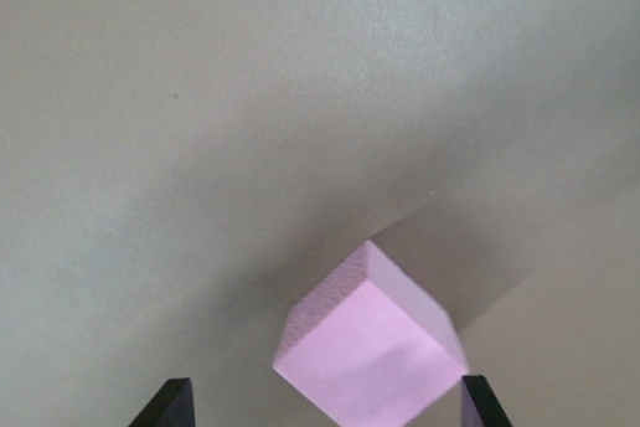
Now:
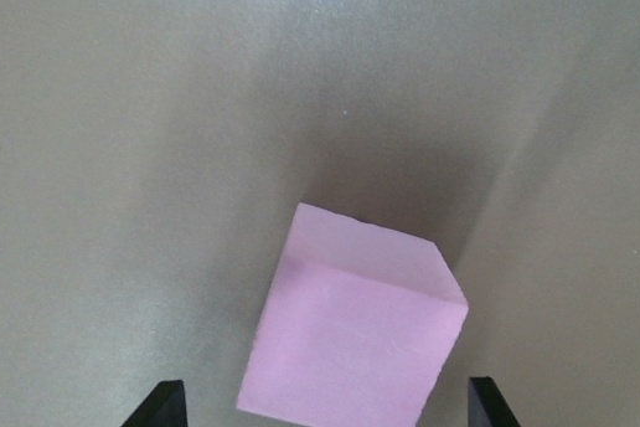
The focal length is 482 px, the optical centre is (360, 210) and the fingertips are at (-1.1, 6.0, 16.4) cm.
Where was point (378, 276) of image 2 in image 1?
[417, 320]
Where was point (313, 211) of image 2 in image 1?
[378, 252]
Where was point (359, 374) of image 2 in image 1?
[371, 383]
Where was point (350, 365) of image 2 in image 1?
[368, 374]
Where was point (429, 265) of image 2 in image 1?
[445, 327]
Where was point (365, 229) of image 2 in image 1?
[409, 282]
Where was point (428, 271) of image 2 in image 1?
[444, 331]
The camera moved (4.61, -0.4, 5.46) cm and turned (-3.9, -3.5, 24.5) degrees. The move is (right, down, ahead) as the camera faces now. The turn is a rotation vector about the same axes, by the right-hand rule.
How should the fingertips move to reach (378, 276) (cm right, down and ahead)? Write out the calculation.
Match in image 1: (417, 320)
Lens distortion: small
Corrected for the turn = (417, 320) rotated by (3.9, 3.5, -24.5) degrees = (479, 248)
Disparity in x = 479 - 378 = 101 px
Pixels from centre = 479 - 360 = 119 px
Depth = (focal length * move right - pixels from centre * move ahead) / disparity = (482 * 4.61 - 119 * 5.46) / 101 = (2222.02 - 649.74) / 101 = 1572.28 / 101 = 15.6 cm
Right of the camera = (x - centre x) * depth / focal length = (378 - 360) * 15.6 / 482 = 0.6 cm
Down from the camera = (y - centre y) * depth / focal length = (276 - 210) * 15.6 / 482 = 2.1 cm
From the fingertips = (right, down, depth) - fingertips = (0.6, 2.1, 15.6) - (-1.1, 6.0, 16.4) = (1.7, -3.9, -0.8) cm
Between the fingers? no
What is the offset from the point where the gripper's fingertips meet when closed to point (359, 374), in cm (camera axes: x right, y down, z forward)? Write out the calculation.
Match in image 1: (371, 383)
Lens distortion: small
Corrected for the turn = (371, 383) rotated by (3.9, 3.5, -24.5) degrees = (462, 323)
Disparity in x = 462 - 359 = 103 px
Pixels from centre = 462 - 360 = 102 px
Depth = (focal length * move right - pixels from centre * move ahead) / disparity = (482 * 4.61 - 102 * 5.46) / 103 = (2222.02 - 556.92) / 103 = 1665.1 / 103 = 16.2 cm
Right of the camera = (x - centre x) * depth / focal length = (359 - 360) * 16.2 / 482 = 0.0 cm
Down from the camera = (y - centre y) * depth / focal length = (374 - 210) * 16.2 / 482 = 5.5 cm
From the fingertips = (right, down, depth) - fingertips = (0.0, 5.5, 16.2) - (-1.1, 6.0, 16.4) = (1.1, -0.5, -0.2) cm
Between the fingers? yes
